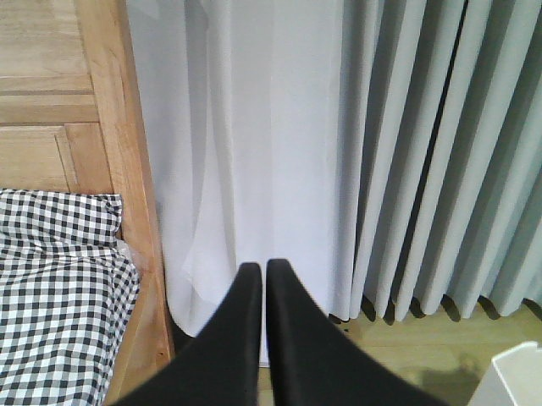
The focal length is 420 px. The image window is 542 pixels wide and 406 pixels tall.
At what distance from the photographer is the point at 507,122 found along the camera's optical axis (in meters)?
1.059

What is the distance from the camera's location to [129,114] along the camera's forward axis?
75.3 cm

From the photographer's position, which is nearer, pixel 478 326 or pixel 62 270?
pixel 62 270

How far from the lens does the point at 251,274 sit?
0.106 metres

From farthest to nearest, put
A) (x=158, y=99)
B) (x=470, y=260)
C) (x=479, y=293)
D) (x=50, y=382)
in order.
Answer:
1. (x=479, y=293)
2. (x=470, y=260)
3. (x=158, y=99)
4. (x=50, y=382)

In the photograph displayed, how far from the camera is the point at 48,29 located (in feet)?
2.253

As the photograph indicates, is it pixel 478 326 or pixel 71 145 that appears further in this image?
pixel 478 326

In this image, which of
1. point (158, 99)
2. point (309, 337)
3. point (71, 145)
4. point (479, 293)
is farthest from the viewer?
point (479, 293)

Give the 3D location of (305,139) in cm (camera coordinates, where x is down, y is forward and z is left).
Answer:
(-9.8, 89.8, -9.1)

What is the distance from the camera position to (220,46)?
771mm

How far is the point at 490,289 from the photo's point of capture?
53.03 inches

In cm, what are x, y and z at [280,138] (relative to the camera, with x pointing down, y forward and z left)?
(-10.2, 90.0, -3.9)

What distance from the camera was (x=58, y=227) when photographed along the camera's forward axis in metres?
0.791

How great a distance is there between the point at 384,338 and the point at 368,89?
2.499ft

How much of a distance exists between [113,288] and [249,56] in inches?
19.41

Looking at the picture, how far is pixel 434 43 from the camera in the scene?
0.917 m

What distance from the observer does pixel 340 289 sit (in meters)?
1.233

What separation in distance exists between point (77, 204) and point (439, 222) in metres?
0.930

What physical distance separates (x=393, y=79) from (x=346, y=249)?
47.0cm

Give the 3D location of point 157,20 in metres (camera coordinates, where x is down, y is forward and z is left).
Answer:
(-0.319, 0.814, 0.204)

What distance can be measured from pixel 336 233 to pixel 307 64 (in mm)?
484

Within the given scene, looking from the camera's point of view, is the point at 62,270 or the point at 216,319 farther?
the point at 62,270

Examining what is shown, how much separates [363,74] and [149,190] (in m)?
0.519
